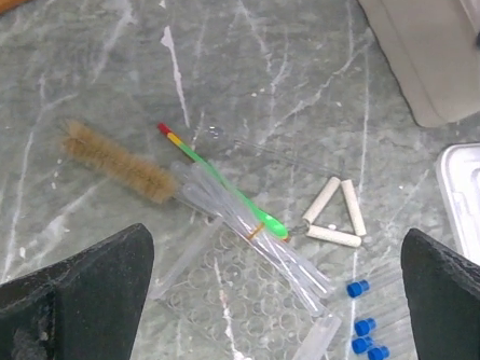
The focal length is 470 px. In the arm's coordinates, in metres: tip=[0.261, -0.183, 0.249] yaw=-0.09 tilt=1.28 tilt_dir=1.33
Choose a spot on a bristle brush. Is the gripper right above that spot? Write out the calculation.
Bristle brush: pixel (91, 148)
Where the gripper would land: (144, 300)
Gap right in the image ≈ -0.055 m
Gap up in the image ≈ 0.108 m
Image right, in the arm's axes = (cos(yaw), sin(yaw)) = (cos(-0.09), sin(-0.09)) = (0.996, -0.090)
Image up, in the arm's axes = (-sin(yaw), cos(yaw)) = (0.090, 0.996)
Move = gap right · image right + gap up · image up = -0.055 · (0.996, -0.090) + 0.108 · (0.090, 0.996) = (-0.045, 0.113) m
Goal = tip + move = (0.261, -0.183) + (-0.045, 0.113) = (0.216, -0.070) m
Distance to move = √((-0.045)² + 0.113²) = 0.122 m
Lined up (within 0.02 m)? 0.122 ≥ 0.02, so no
